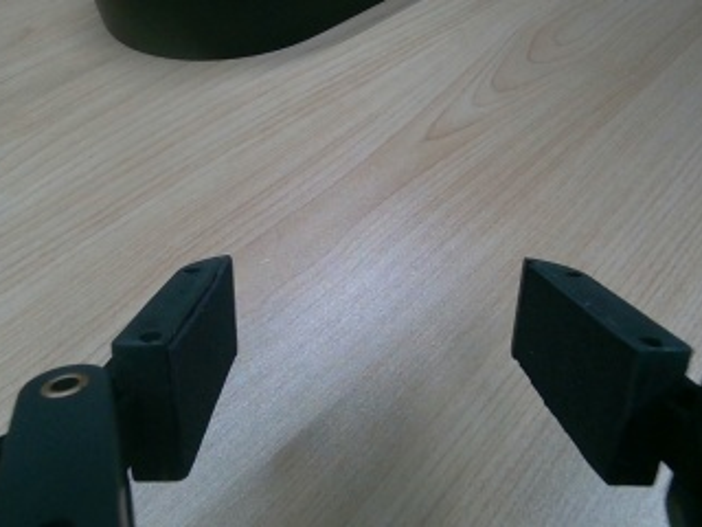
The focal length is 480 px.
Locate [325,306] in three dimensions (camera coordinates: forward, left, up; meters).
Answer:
(0.146, 0.008, -0.013)

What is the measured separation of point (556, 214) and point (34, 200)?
0.192 m

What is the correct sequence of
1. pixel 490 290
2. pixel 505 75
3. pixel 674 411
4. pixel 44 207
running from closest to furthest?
pixel 674 411, pixel 490 290, pixel 44 207, pixel 505 75

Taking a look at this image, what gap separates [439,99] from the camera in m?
0.209

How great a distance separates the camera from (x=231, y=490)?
4.51 inches

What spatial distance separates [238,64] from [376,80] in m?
0.068

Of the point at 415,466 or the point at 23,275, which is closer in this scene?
the point at 415,466

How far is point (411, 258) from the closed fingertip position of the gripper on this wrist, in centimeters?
4.6

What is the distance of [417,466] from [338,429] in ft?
0.071

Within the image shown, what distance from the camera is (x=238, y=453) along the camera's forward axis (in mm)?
120

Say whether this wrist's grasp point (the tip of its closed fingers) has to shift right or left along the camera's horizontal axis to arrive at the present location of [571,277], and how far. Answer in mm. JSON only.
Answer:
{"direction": "right", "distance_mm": 36}

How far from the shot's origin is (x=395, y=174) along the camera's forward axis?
18.1 cm

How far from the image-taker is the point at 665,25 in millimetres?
243

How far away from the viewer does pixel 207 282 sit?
8.5 cm

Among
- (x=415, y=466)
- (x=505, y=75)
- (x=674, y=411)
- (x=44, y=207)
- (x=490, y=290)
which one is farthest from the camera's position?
(x=505, y=75)

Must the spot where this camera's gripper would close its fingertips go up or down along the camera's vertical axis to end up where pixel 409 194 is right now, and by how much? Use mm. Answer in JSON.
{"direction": "up", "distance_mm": 33}

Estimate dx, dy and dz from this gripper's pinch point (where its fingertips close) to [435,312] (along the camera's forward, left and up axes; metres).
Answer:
(0.030, -0.020, -0.007)

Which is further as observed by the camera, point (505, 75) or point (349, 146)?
point (505, 75)

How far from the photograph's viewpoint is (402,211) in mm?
169

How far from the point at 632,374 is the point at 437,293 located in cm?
8.1

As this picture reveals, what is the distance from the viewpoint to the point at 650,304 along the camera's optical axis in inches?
5.72

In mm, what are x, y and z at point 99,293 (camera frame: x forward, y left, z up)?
(150, 81, -10)

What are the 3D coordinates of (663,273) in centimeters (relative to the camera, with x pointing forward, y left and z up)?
(15.2, -9.8, -0.3)

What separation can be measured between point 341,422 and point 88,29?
0.256 metres

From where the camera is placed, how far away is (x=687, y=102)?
0.670 feet

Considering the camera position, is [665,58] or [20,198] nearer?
[20,198]
